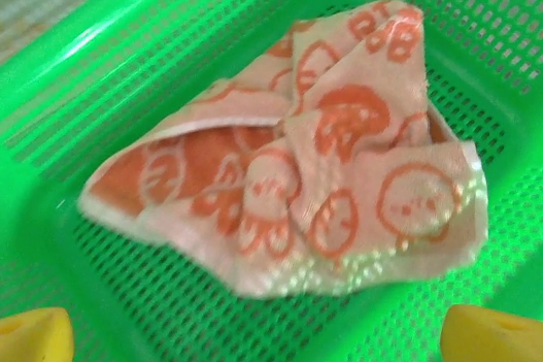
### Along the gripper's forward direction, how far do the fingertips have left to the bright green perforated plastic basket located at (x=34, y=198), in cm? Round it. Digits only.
16

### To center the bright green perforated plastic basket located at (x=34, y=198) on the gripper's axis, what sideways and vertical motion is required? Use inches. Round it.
6 left, then 2 down

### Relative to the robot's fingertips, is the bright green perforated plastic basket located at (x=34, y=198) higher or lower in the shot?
higher

